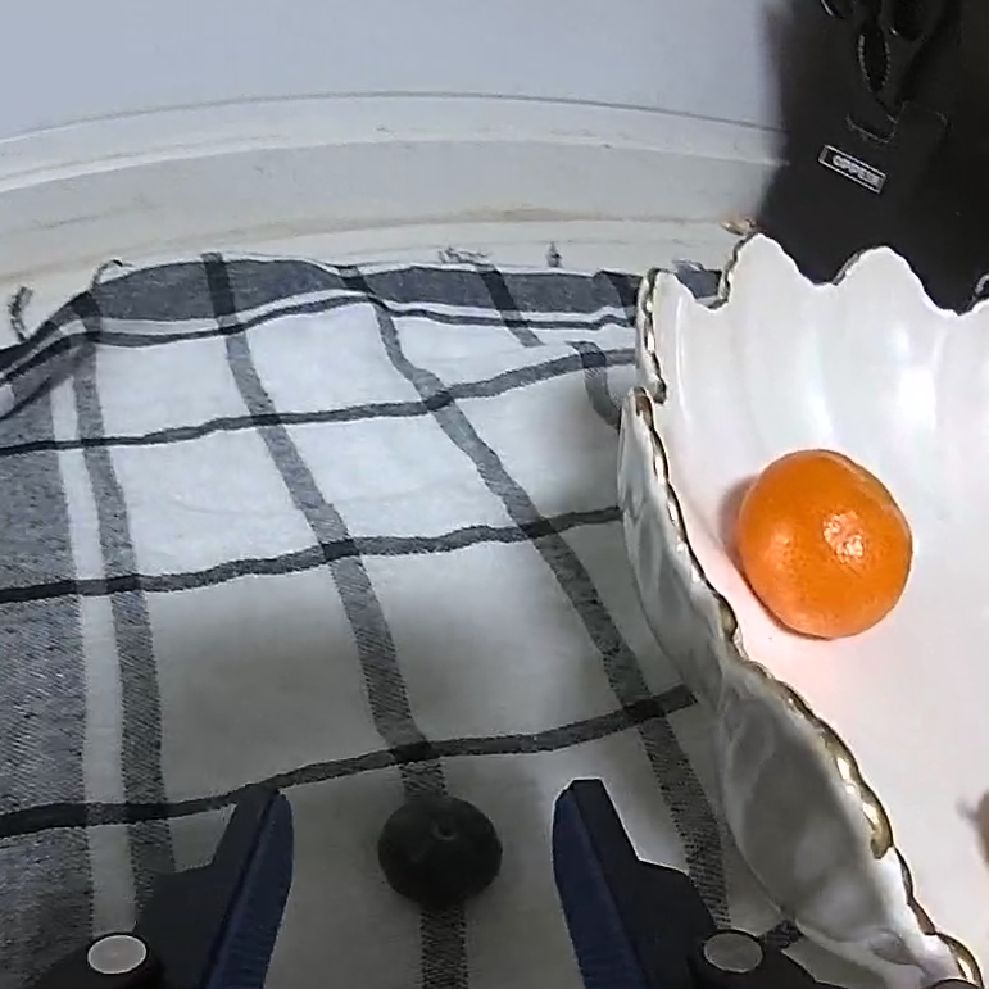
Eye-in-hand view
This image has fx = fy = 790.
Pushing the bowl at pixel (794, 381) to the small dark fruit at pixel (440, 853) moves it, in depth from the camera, closer
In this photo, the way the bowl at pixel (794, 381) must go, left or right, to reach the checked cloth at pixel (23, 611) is left.
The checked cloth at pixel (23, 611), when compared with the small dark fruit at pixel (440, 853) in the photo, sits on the left.
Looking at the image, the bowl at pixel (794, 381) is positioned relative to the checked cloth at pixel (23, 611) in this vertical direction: up.
